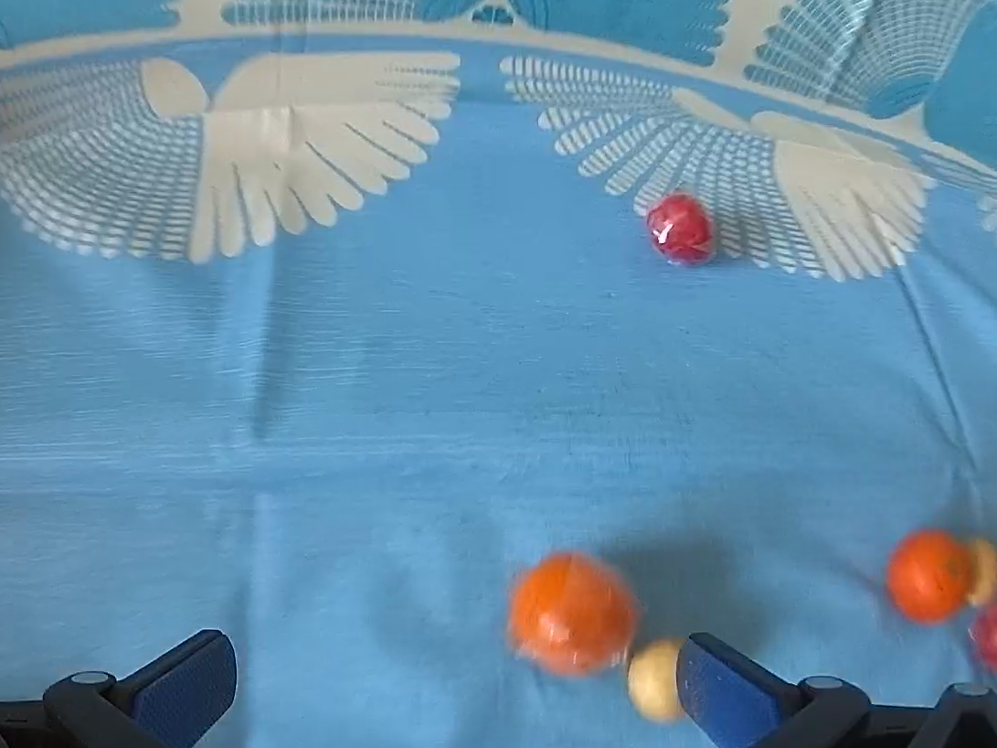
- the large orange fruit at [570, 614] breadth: 3.9 centimeters
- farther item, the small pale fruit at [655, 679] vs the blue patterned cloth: The blue patterned cloth
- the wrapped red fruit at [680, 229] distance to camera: 26.8 centimeters
